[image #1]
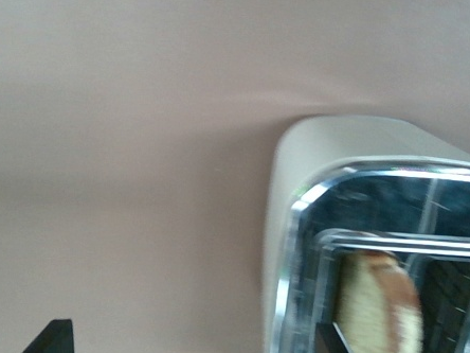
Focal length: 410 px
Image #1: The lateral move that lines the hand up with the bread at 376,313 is 100 mm to the right.
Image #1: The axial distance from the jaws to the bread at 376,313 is 72 mm.
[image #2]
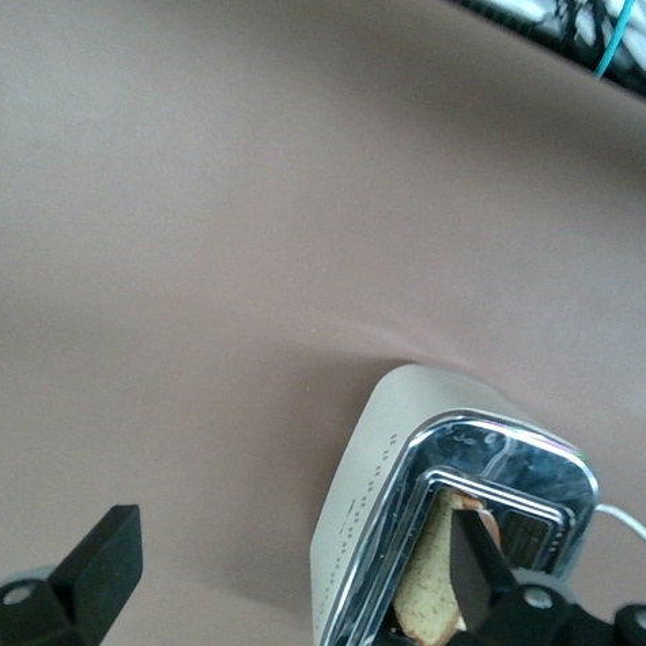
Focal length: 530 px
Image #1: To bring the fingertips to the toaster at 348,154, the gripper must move 88 mm to the right, 66 mm up and 96 mm forward.
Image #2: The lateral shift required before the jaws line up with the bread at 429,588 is 76 mm to the right.
